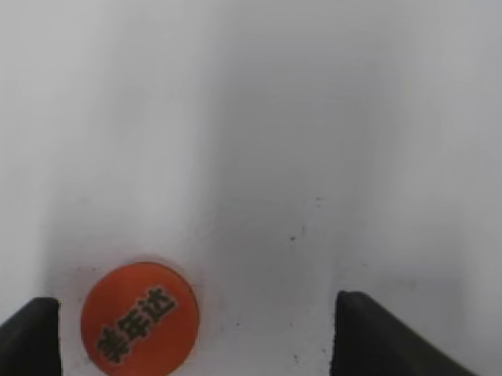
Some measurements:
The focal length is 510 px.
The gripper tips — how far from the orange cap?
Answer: From the fingertips, the distance to the orange cap comes to 2.3 cm.
